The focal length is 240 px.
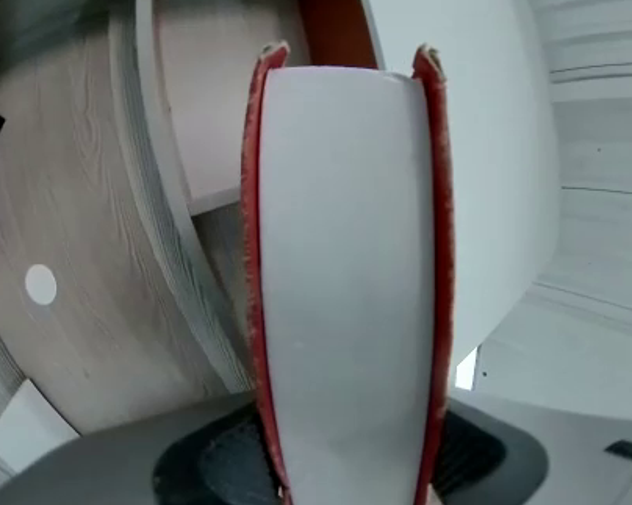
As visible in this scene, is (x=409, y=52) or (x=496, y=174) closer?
(x=409, y=52)

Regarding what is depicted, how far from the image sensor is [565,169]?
2.829ft

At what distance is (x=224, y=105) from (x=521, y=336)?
2.191m

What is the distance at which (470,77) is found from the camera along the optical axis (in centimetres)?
42.1

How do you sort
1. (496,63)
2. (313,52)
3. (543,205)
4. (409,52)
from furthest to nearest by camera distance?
(543,205) > (496,63) > (409,52) > (313,52)

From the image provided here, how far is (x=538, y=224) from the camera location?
2.474ft

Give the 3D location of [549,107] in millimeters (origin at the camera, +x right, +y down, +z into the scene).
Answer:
(1061, -718, 683)

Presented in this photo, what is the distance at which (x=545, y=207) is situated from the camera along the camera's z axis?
766mm

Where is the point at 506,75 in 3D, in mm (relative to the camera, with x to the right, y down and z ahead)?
(561, -566, 489)

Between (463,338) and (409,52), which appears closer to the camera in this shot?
(409,52)

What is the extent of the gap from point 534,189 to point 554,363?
1.485 meters

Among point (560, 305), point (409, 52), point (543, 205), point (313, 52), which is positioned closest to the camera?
point (313, 52)

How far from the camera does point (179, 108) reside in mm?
244

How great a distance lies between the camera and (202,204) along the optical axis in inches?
6.91

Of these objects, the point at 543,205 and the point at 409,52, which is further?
the point at 543,205

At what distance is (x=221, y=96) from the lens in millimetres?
259

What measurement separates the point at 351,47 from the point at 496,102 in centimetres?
56.7

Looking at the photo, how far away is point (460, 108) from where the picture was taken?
424 mm

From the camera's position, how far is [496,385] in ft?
5.335

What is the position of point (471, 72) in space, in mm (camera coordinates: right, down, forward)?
(362, -453, 421)

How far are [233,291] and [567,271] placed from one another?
1.805 meters

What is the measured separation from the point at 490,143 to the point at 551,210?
0.780m

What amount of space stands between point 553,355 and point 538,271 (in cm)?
96.0
